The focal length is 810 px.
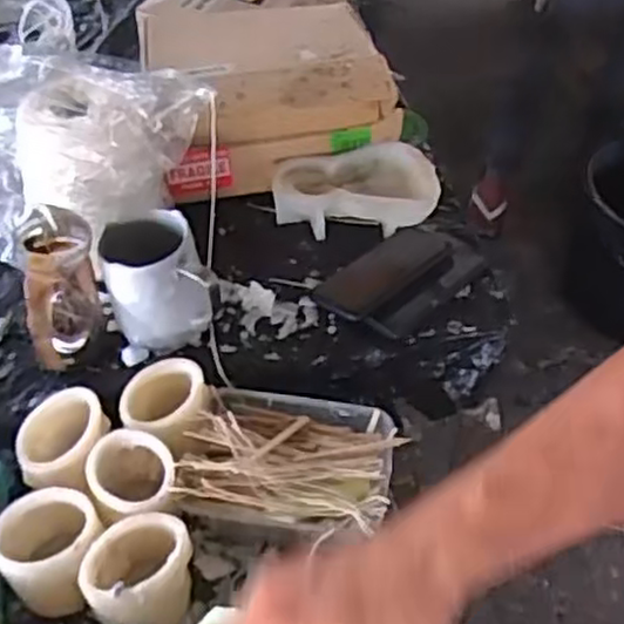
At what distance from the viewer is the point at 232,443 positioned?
694 mm

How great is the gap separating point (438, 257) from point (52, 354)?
1.285ft

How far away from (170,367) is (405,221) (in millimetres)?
312

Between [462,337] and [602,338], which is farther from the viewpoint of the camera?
[602,338]

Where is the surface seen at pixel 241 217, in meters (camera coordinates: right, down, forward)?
(-0.079, -0.109, 0.912)

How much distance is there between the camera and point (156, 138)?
74.7 cm

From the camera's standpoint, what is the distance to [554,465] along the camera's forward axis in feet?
1.373

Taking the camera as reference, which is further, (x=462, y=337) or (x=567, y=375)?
(x=567, y=375)

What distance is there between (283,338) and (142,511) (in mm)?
220

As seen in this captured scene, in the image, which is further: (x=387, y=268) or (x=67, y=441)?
(x=387, y=268)

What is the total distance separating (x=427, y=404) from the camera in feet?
2.770

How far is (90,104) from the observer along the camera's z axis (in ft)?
2.464

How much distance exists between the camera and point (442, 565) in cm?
41.6

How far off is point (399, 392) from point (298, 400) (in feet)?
0.536

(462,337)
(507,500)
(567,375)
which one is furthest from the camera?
(567,375)

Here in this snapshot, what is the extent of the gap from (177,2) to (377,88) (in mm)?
436

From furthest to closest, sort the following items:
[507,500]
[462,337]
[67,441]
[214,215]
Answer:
[214,215]
[462,337]
[67,441]
[507,500]

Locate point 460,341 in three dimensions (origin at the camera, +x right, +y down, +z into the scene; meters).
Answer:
(0.148, 0.027, 0.807)

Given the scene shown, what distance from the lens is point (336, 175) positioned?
91.1 centimetres

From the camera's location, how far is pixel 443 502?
430 millimetres

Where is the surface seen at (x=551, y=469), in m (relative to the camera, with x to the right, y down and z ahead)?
(0.122, 0.078, 0.418)

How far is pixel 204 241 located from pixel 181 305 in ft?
0.542

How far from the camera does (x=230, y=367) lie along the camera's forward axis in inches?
30.48
